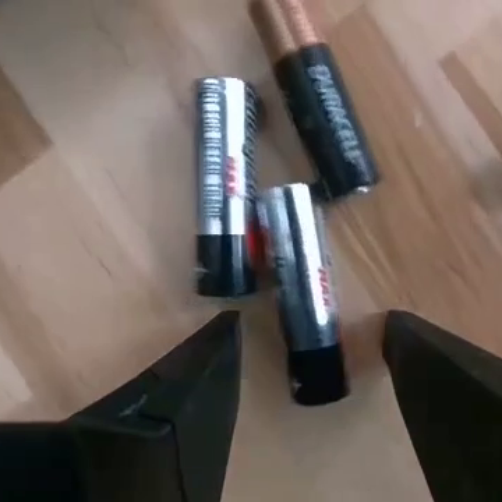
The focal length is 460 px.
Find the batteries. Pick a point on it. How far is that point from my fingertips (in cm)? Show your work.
Where the fingertips would meet: at (323, 330), depth ≈ 10.9 cm
Batteries: at (299, 285), depth ≈ 10.0 cm
Forward = object depth - fingertip depth = 10.0 - 10.9 = -0.9 cm
Right of the fingertips ≈ -0.6 cm
Down from the fingertips ≈ -1.1 cm
Total distance = √(forward² + right² + down²) = √((-0.9)² + (-0.6)² + (-1.1)²) = 1.5 cm
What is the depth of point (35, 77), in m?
0.116
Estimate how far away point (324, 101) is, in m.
0.098
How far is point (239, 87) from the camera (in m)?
0.103
